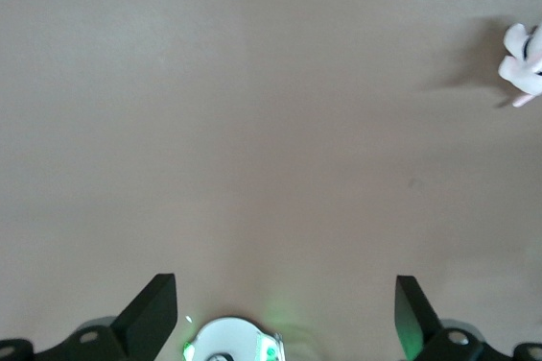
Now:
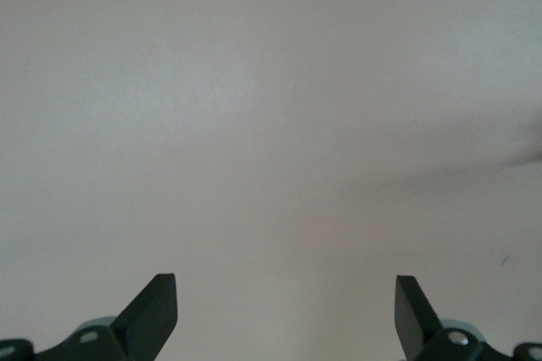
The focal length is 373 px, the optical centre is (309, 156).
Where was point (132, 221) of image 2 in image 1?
[45, 136]
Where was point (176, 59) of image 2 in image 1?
out of view
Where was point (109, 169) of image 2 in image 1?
[16, 82]
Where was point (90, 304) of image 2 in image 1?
[8, 219]
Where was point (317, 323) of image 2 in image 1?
[233, 238]
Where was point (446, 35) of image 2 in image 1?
out of view
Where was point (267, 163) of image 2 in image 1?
[180, 81]
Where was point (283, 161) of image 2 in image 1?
[196, 79]
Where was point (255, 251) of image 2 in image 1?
[171, 168]
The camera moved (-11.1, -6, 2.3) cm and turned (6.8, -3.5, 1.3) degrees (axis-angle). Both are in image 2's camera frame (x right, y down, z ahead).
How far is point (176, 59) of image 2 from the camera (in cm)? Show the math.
In image 1: out of view, so can't triangulate
Depth: about 60.8 cm
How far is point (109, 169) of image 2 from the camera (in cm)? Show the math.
In image 1: (16, 82)
Lens distortion: small
Corrected for the turn = (16, 82) rotated by (-6.8, 3.5, -1.3) degrees = (54, 135)
Parallax in x = 54 - 109 = -55 px
Pixels from centre = 54 - 309 = -255 px
Depth = (focal length * move right - pixels from centre * move ahead) / parallax = (373 * (-11.1) - (-255) * 2.3) / (-55) = (-4140.3 - (-586.5)) / (-55) = -3553.8 / (-55) = 64.6 cm
